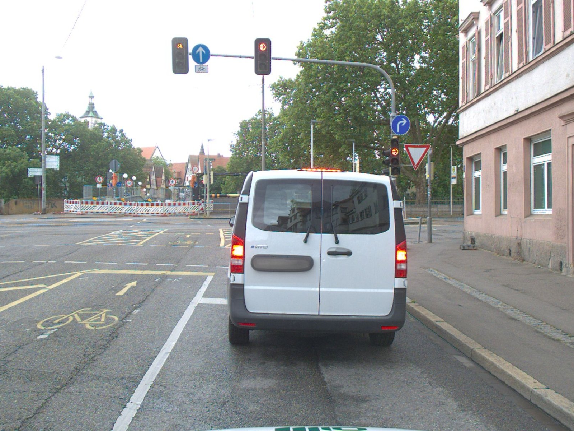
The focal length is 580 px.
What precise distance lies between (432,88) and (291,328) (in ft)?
163

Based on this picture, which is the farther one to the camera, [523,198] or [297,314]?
[523,198]

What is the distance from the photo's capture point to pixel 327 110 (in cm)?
4206

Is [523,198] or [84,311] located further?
[523,198]

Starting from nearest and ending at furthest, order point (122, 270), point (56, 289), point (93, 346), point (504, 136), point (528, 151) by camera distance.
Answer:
point (93, 346) < point (56, 289) < point (122, 270) < point (528, 151) < point (504, 136)

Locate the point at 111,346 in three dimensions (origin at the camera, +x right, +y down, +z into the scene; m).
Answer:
(-1.95, 1.38, 6.44)

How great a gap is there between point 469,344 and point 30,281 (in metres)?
8.01

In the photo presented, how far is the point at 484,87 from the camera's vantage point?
17.3 metres

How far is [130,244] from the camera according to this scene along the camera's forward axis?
1852 centimetres

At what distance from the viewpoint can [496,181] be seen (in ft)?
53.8

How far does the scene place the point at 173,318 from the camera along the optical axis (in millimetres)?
7919

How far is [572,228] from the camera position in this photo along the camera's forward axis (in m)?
11.7

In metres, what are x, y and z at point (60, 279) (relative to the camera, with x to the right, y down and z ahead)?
(-4.33, 1.16, 11.12)

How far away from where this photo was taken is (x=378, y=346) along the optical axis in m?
6.39

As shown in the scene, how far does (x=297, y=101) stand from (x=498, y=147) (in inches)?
1156

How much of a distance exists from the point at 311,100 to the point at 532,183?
30968 millimetres

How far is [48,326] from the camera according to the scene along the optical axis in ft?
23.8

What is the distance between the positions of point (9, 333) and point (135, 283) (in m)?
3.82

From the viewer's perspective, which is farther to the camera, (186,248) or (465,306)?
(186,248)

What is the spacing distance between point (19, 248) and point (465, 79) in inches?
596

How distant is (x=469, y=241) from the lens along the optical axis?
62.9 feet

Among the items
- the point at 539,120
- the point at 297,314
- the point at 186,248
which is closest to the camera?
the point at 297,314

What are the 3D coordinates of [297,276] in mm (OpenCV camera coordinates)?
(106, 567, 5639)
